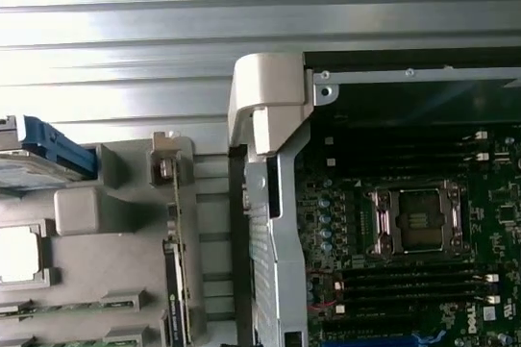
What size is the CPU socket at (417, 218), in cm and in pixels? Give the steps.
Real size ≈ 8.6 cm
Edges: (374, 221), (461, 216)
Apparent size = √((461 − 374)² + (221 − 216)²) = 87 px
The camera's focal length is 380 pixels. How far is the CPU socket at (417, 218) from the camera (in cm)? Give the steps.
Depth = focal length × real size ÷ apparent size = 380 × 8.6 ÷ 87 = 37.6 cm
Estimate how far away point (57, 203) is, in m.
0.234
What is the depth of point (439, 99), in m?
0.291
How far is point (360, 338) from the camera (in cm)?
36.1
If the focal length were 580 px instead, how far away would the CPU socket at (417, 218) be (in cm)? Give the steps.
Depth = focal length × real size ÷ apparent size = 580 × 8.6 ÷ 87 = 57.3 cm
